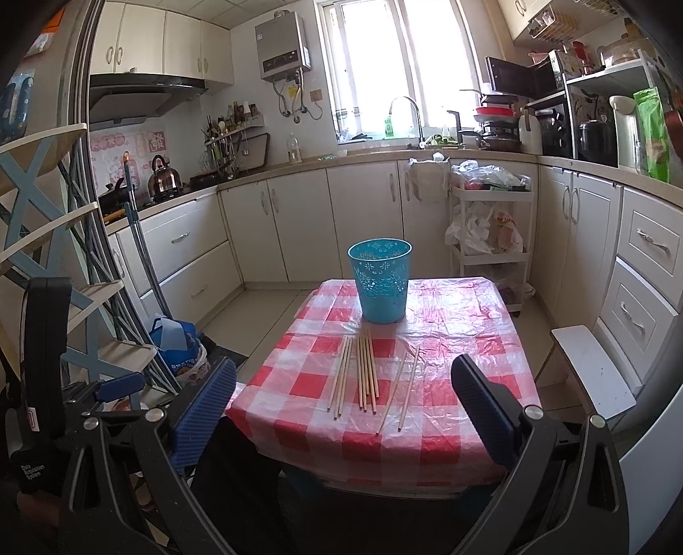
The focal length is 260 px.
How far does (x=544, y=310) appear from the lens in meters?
1.027

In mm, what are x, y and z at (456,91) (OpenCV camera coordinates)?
(786, -1355, 1325)

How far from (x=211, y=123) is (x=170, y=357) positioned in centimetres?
184.0

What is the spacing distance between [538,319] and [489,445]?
132.1cm

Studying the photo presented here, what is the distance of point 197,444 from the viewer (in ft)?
0.233

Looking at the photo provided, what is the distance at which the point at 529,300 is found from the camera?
1.170m

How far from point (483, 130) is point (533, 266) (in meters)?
0.946

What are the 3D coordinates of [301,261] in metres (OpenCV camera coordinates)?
(-0.254, -0.148, 1.579)

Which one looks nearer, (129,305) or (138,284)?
(129,305)

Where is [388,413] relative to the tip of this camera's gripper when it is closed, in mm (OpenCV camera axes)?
(66, 154, 228)

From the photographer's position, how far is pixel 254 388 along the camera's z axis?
428mm

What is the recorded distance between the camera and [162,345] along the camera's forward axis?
0.754 metres

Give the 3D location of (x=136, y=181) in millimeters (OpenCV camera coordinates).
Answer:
(-1430, -722, 1287)

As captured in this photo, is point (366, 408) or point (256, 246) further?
point (256, 246)

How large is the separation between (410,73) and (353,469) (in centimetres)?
209.4

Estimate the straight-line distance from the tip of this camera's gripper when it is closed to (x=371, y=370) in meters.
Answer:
0.343

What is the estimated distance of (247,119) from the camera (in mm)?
1585

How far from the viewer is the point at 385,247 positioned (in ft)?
1.963

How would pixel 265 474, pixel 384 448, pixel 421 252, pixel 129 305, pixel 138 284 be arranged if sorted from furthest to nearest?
pixel 421 252 > pixel 138 284 > pixel 129 305 > pixel 265 474 > pixel 384 448

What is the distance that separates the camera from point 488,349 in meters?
0.434

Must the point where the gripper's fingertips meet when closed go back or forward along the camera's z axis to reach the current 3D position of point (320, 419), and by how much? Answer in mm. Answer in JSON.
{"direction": "forward", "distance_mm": 233}

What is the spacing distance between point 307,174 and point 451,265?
893 millimetres

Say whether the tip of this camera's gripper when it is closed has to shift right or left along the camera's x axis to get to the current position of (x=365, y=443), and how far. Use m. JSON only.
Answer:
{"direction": "right", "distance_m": 0.029}

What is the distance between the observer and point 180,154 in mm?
1631

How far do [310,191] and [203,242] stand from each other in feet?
2.321

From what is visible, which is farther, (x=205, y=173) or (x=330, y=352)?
(x=205, y=173)

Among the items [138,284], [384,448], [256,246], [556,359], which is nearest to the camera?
[384,448]
